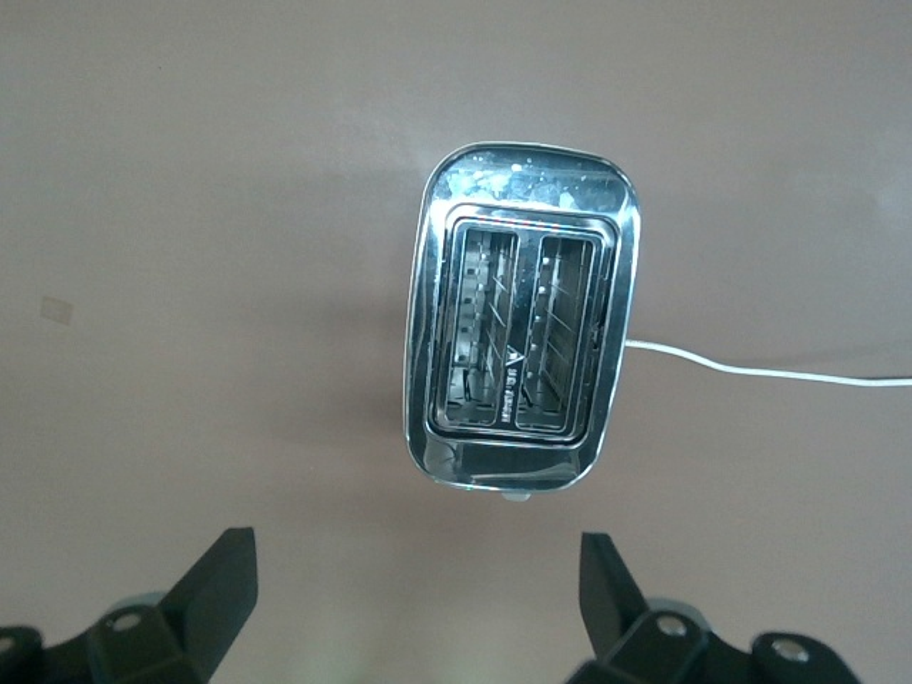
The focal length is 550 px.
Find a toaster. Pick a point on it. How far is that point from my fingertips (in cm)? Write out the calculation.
Where the fingertips would meet: pixel (423, 545), depth ≈ 16.4 cm
Toaster: pixel (525, 335), depth ≈ 39.3 cm
Forward = object depth - fingertip depth = 39.3 - 16.4 = 22.9 cm
Right of the fingertips ≈ 5.7 cm
Down from the fingertips ≈ -6.6 cm
Distance = √(forward² + right² + down²) = √(22.9² + 5.7² + (-6.6)²) = 24.5 cm
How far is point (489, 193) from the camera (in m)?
0.368
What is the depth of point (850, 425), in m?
0.606
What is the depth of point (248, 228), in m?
0.542
